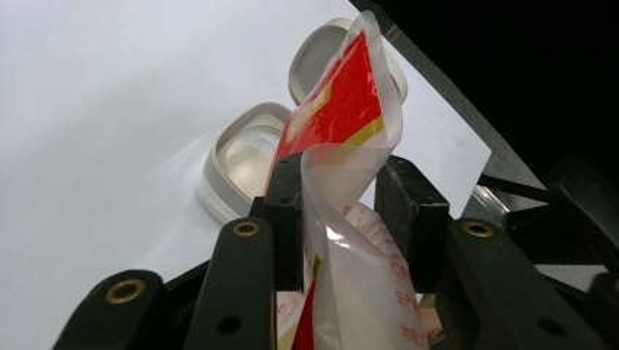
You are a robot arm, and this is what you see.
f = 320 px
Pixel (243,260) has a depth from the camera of six centimetres.
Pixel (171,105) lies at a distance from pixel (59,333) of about twenty centimetres.
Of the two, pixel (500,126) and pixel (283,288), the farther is pixel (500,126).
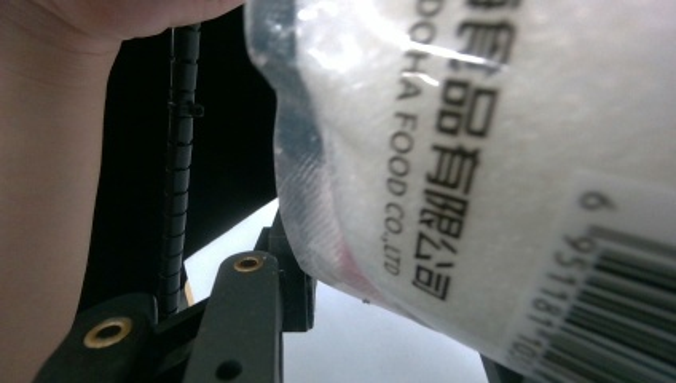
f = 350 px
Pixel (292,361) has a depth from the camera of twenty-five centimetres.
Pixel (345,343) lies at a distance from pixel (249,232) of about eighteen centimetres.
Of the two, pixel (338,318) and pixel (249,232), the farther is pixel (249,232).
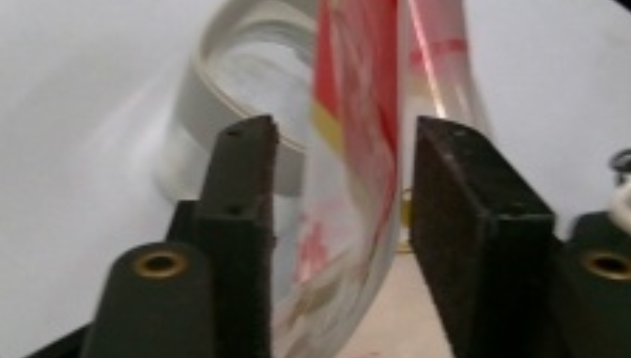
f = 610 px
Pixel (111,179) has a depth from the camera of twenty-nine centimetres.
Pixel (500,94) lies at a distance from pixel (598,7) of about fifteen centimetres.
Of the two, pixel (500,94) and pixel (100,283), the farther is pixel (500,94).
